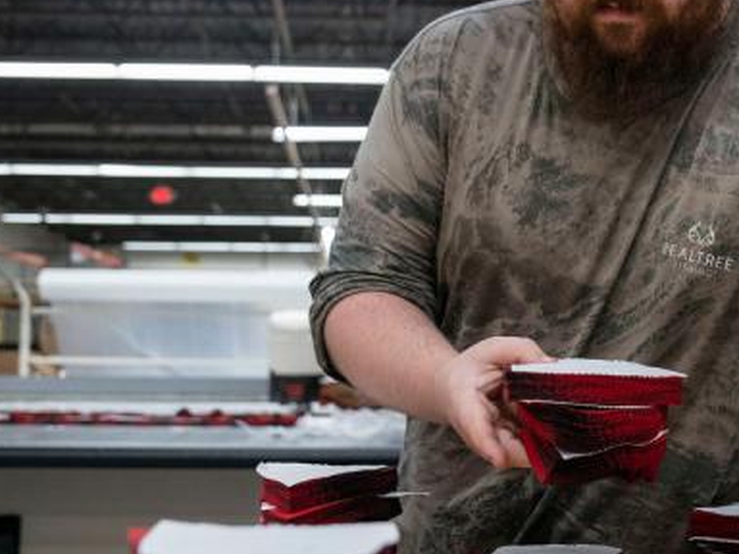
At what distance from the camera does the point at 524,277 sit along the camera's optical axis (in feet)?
4.37

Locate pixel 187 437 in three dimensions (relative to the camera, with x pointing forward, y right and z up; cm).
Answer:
(311, -45, -40)

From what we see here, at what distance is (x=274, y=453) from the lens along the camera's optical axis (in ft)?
9.53

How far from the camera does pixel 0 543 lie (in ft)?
10.7

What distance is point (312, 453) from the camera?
290cm

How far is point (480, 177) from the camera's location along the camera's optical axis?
1.35 metres

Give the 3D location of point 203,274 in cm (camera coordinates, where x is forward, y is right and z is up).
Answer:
(375, -50, 1)

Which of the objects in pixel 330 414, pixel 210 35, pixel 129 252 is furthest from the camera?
pixel 129 252

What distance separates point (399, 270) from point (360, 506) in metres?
0.28

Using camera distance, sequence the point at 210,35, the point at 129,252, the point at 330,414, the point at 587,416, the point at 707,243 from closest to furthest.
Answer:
the point at 587,416, the point at 707,243, the point at 330,414, the point at 210,35, the point at 129,252

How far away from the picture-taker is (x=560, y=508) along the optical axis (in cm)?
132

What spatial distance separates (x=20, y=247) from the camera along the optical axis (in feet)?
74.3

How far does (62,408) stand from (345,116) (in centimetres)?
1181

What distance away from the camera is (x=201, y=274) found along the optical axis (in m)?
3.75

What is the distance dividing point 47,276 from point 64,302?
0.51 ft

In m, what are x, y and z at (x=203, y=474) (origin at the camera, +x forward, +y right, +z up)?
(3.18, -0.42, -0.50)

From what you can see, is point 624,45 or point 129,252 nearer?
point 624,45

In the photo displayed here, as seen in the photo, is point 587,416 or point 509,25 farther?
point 509,25

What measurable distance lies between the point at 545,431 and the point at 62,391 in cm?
358

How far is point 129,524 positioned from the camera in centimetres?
319

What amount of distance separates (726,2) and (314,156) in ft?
52.2

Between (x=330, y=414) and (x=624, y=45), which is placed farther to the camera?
(x=330, y=414)

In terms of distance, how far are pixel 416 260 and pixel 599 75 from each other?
29cm
